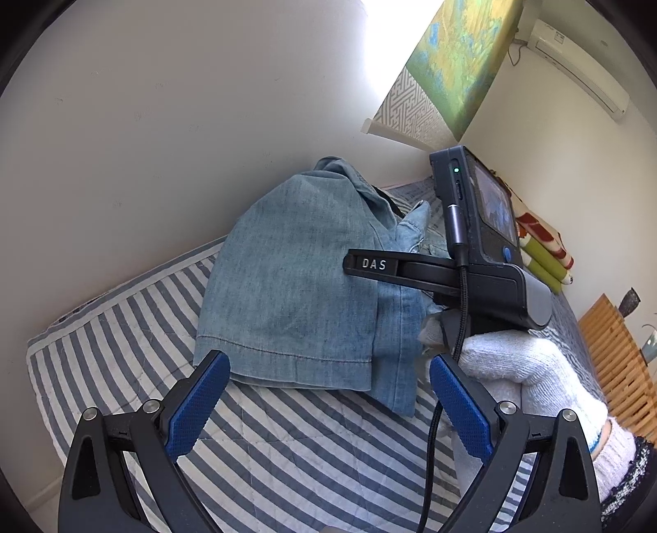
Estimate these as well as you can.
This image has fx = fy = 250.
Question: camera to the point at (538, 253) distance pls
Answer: 106.0 centimeters

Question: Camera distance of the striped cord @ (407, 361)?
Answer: No striped cord in view

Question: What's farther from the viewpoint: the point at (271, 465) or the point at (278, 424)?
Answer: The point at (278, 424)

